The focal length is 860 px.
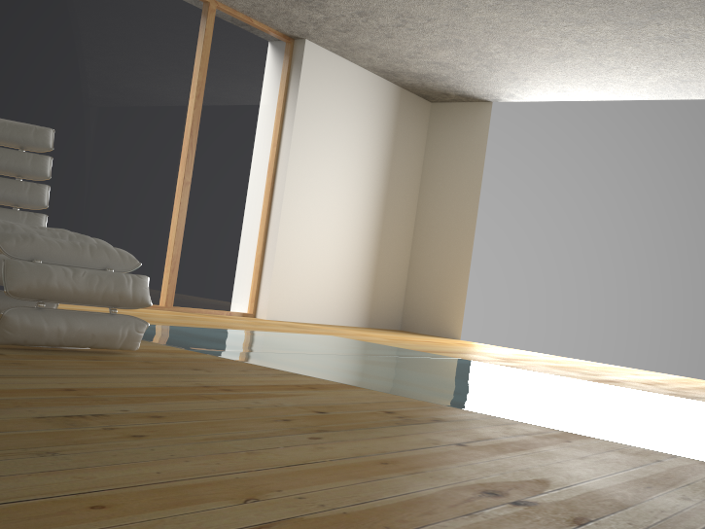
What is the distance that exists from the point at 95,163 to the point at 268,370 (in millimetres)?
3285

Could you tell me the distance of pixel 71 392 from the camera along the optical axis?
2224 mm

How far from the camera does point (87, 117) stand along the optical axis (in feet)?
19.8

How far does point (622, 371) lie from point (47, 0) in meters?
4.99

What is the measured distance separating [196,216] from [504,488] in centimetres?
547

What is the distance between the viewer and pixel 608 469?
83.1 inches

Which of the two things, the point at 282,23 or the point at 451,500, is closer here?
the point at 451,500

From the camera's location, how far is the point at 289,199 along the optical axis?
7525mm

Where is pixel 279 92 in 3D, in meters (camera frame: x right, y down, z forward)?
(-0.63, -1.49, 7.52)

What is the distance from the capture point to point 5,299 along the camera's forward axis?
3.72 meters

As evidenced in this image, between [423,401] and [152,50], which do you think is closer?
[423,401]

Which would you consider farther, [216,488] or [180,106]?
[180,106]

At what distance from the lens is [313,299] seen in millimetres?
7920

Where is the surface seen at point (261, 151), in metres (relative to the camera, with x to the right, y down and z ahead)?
(-0.78, -0.97, 7.41)

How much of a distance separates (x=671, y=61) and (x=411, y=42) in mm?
2073

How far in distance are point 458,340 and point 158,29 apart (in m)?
4.03

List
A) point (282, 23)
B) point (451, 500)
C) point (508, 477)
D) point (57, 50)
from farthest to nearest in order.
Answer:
1. point (282, 23)
2. point (57, 50)
3. point (508, 477)
4. point (451, 500)

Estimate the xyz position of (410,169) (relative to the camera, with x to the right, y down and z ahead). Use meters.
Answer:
(0.61, -0.99, 9.00)

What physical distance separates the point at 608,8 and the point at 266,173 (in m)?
3.18

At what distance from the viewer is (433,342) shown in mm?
7363

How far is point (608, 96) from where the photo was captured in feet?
25.8

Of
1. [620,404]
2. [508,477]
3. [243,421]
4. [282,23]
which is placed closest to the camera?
[508,477]

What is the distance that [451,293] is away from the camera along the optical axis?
879 centimetres
